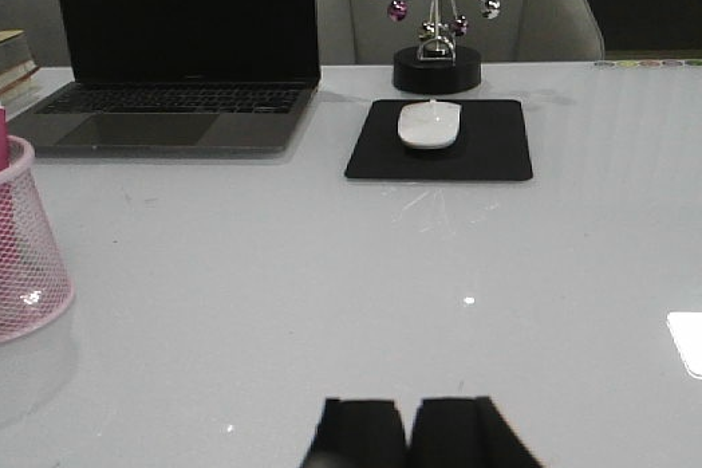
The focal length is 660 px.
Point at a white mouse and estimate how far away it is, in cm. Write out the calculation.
Position in the image: (430, 121)
Edge pixels: (398, 124), (458, 124)
Span in pixels = 458 - 398 = 60 px
Actual span ≈ 5.7 cm
Distance = focal length × actual span / span in pixels = 660 × 5.7 / 60 = 62.7 cm
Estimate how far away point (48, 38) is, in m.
1.148
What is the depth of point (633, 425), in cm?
32.6
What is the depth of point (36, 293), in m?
0.401
